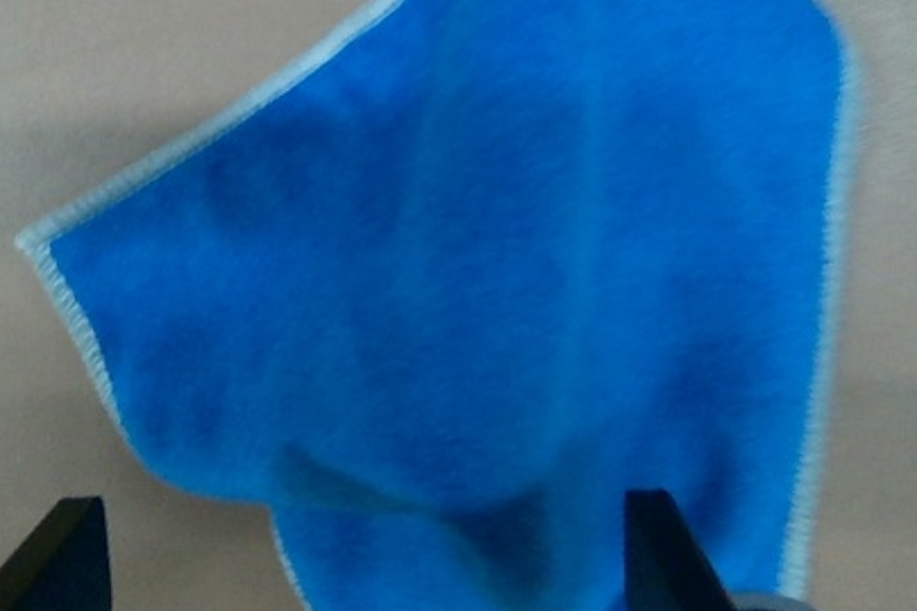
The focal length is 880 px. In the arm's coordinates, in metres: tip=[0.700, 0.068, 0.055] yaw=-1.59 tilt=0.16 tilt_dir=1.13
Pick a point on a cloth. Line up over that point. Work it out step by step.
Cloth: pixel (491, 273)
Spot straight below the gripper: (403, 435)
Error right in the picture ≈ 0.020 m
Error up in the picture ≈ 0.037 m
Picture right, in the arm's axes = (cos(yaw), sin(yaw)) = (cos(-1.59), sin(-1.59)) = (-0.019, -1.000)
Picture up, in the arm's axes = (-sin(yaw), cos(yaw)) = (1.000, -0.019)
Move = error right * picture right + error up * picture up = 0.020 * (-0.019, -1.000) + 0.037 * (1.000, -0.019) = (0.037, -0.021) m
Goal = tip + move = (0.700, 0.068) + (0.037, -0.021) = (0.737, 0.047) m
Distance to move = sqrt(0.037^2 + (-0.021)^2) = 0.043 m
Lined up already (within 0.02 m)? 0.043 >= 0.02, so no
